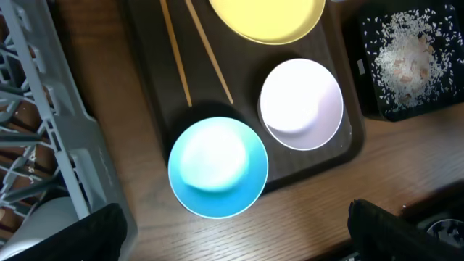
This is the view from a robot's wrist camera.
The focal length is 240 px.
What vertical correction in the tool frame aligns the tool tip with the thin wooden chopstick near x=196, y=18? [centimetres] 6.9 centimetres up
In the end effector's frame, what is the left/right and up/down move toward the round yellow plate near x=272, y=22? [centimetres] 5.8 centimetres to the right, 6.4 centimetres up
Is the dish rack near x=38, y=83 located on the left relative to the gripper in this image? yes
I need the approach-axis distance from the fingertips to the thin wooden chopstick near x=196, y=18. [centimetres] 28.8 centimetres
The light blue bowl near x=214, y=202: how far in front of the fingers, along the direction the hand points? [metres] 0.161 metres
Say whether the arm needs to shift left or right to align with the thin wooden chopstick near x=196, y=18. left
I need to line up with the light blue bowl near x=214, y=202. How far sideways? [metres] 0.024 metres to the left
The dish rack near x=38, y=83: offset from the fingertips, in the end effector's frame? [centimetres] 16.0 centimetres to the left, 2.3 centimetres up, 11.8 centimetres forward
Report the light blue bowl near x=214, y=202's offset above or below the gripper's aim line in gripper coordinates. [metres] 0.144 metres down
